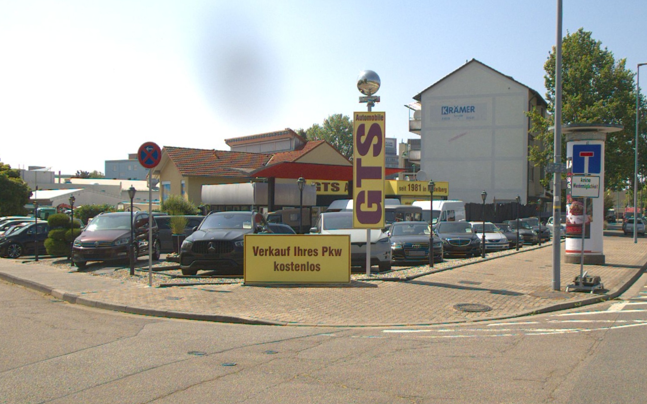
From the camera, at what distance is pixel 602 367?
23.8 feet

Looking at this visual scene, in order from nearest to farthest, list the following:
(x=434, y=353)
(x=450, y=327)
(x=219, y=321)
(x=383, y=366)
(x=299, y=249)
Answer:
(x=383, y=366), (x=434, y=353), (x=450, y=327), (x=219, y=321), (x=299, y=249)

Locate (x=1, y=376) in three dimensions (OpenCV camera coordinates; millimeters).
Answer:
(-3241, 1679, 7167)

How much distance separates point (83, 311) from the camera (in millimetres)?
12863

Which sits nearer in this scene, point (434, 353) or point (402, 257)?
point (434, 353)

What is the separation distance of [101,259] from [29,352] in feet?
43.8

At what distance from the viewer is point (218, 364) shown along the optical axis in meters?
7.76

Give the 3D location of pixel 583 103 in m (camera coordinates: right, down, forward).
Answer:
(22.49, -8.15, 58.96)

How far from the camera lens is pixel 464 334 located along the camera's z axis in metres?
9.79

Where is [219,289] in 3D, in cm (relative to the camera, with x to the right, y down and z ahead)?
(-225, 181, 1517)

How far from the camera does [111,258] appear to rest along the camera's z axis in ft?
70.1

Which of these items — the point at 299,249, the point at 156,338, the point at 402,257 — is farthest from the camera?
the point at 402,257

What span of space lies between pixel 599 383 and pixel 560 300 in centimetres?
674

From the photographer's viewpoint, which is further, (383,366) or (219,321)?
(219,321)

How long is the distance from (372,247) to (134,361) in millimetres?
8915

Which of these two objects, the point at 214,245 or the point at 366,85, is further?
the point at 214,245

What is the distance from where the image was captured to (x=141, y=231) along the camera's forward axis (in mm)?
22587

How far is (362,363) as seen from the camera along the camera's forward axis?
25.2 feet

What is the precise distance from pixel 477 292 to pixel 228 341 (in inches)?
249

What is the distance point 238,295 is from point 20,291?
583cm

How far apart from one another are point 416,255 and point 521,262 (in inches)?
134

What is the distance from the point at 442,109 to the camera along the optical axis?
213 ft

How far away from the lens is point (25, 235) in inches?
1292
